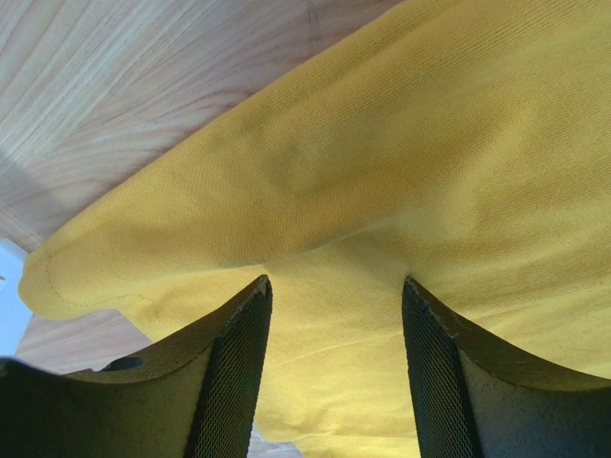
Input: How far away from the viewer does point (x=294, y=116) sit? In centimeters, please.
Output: Approximately 10.8 centimeters.
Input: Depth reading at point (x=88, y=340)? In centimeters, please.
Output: Approximately 25.7 centimeters.
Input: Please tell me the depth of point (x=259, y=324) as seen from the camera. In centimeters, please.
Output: Approximately 12.4 centimeters.
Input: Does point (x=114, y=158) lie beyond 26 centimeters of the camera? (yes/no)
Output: No.
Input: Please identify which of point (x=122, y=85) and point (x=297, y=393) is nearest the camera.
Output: Point (x=122, y=85).
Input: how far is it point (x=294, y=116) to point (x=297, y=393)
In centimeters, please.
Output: Approximately 15.9 centimeters.
